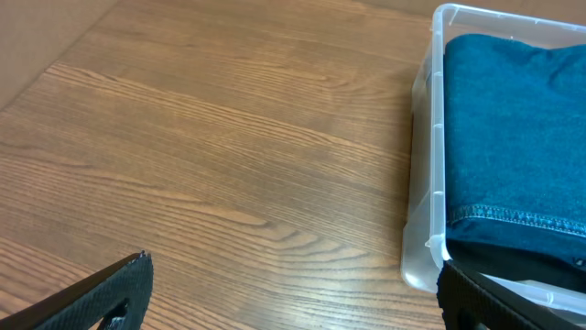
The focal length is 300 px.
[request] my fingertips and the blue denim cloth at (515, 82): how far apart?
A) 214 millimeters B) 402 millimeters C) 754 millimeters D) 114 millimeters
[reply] B
